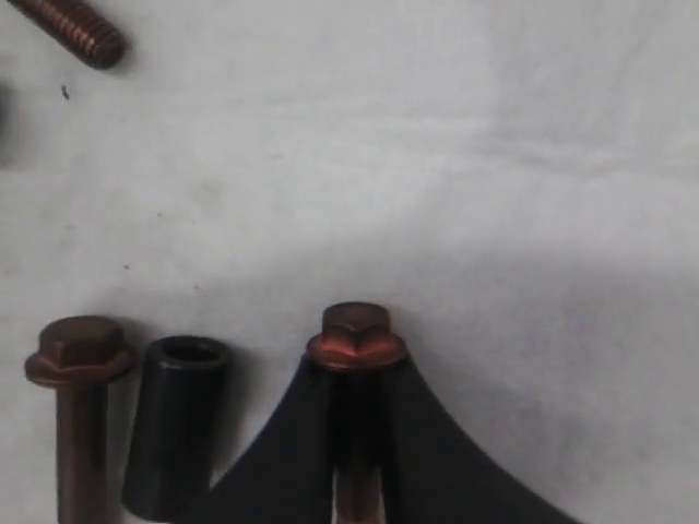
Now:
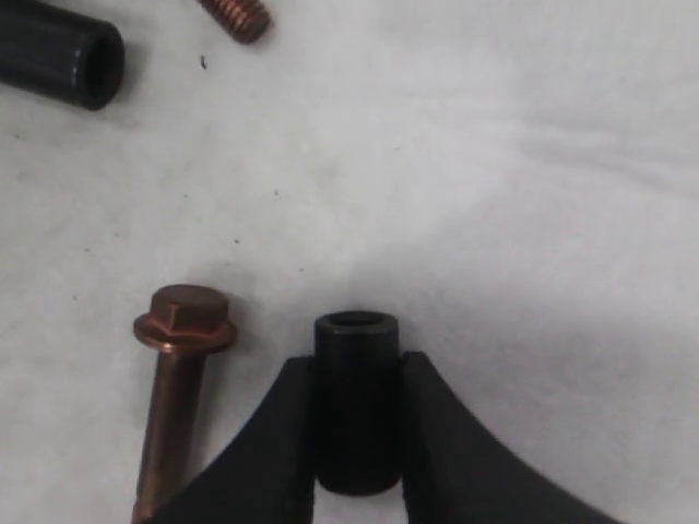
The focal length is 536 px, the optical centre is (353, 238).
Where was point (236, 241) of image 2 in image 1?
[126, 267]
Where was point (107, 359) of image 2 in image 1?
[15, 396]
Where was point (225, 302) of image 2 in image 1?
[118, 330]
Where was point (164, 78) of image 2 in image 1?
[28, 112]
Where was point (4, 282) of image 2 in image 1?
out of view
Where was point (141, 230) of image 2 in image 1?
[28, 267]
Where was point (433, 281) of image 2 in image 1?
[327, 284]
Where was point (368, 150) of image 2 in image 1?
[246, 162]
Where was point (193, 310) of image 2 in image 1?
[82, 343]
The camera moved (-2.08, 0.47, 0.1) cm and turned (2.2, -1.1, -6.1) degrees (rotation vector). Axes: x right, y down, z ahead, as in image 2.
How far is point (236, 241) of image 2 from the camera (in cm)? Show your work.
In image 1: (126, 267)
Lens distortion: small
Corrected for the turn = (126, 267) rotated by (-2.2, 1.1, 6.1) degrees = (135, 264)
Disparity in x = 135 − 236 = -101 px
Pixels from centre = 135 − 353 = -218 px
Depth = (focal length × move right − pixels from centre × move ahead) ÷ disparity = (536 × (-2.08) − (-218) × 0.1) ÷ (-101) = (-1114.88 − (-21.8)) ÷ (-101) = -1093.08 ÷ (-101) = 10.8 cm
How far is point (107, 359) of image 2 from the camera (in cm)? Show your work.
In image 1: (15, 396)
Lens distortion: small
Corrected for the turn = (15, 396) rotated by (-2.2, 1.1, 6.1) degrees = (10, 380)
Disparity in x = 10 − 107 = -97 px
Pixels from centre = 10 − 353 = -343 px
Depth = (focal length × move right − pixels from centre × move ahead) ÷ disparity = (536 × (-2.08) − (-343) × 0.1) ÷ (-97) = (-1114.88 − (-34.3)) ÷ (-97) = -1080.58 ÷ (-97) = 11.1 cm
